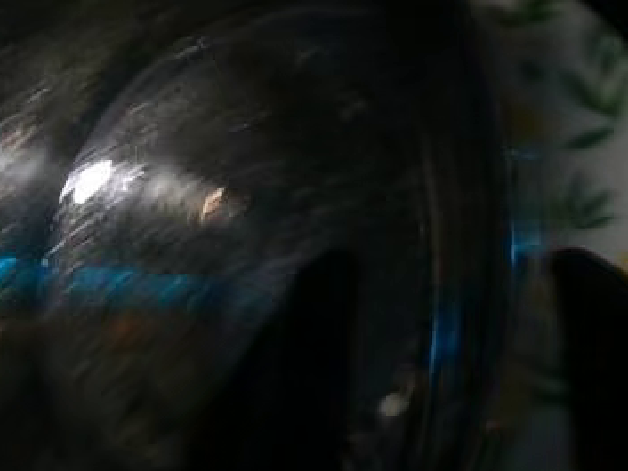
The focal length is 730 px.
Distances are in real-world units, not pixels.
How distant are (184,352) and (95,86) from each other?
6.3 centimetres

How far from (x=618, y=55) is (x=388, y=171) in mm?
50

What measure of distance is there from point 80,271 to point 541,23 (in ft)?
0.371

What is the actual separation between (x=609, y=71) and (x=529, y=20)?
0.020 metres

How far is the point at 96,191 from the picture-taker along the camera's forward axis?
16.8cm

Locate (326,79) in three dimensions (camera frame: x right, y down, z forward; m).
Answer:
(0.003, -0.032, 0.145)

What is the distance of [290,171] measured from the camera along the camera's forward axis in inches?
5.90

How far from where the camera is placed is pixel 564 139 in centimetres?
13.6

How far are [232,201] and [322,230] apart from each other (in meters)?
0.024

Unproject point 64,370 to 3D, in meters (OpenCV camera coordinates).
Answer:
(-0.054, 0.029, 0.168)

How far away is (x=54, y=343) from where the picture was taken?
169 mm

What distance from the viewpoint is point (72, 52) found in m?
0.164

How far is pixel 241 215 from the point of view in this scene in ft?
0.506

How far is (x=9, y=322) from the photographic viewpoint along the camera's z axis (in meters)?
0.170

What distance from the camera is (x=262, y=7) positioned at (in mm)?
155

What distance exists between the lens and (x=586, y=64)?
0.444 ft

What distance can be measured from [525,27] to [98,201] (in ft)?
0.330

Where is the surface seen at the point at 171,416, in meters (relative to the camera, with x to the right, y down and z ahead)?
(-0.031, 0.039, 0.165)
